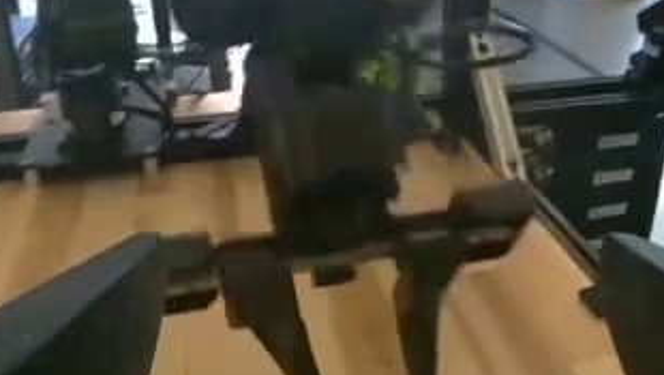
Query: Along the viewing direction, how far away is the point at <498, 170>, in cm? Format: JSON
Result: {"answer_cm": 62.2}
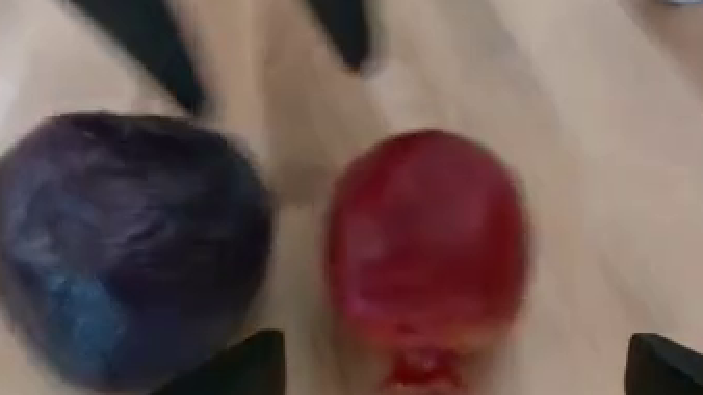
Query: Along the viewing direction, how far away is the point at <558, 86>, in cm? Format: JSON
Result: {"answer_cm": 21.0}
